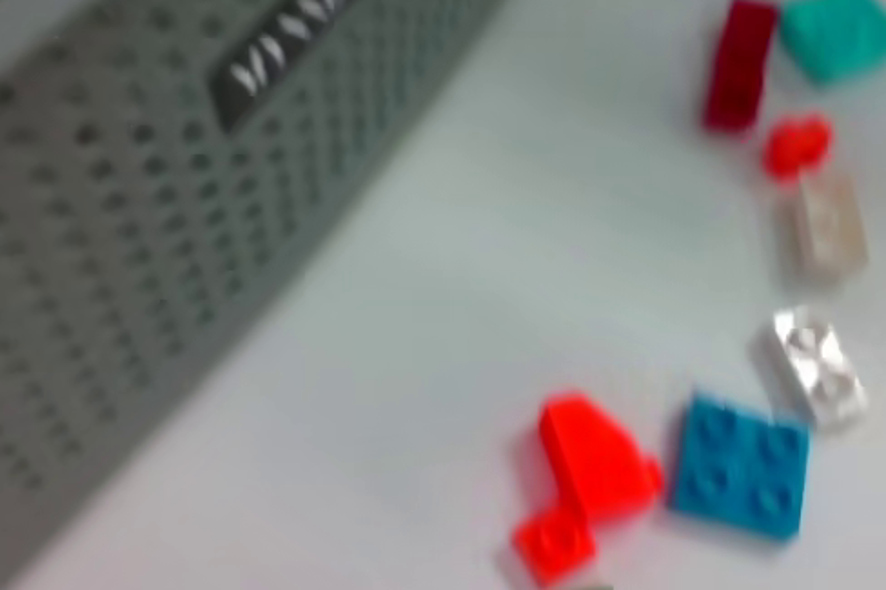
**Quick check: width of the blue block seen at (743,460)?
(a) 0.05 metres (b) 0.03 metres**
b

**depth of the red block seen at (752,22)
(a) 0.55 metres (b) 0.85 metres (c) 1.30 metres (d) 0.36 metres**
d

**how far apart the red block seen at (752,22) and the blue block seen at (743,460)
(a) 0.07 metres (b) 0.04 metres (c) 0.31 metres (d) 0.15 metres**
d

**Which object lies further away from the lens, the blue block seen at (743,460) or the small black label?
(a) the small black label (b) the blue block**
b

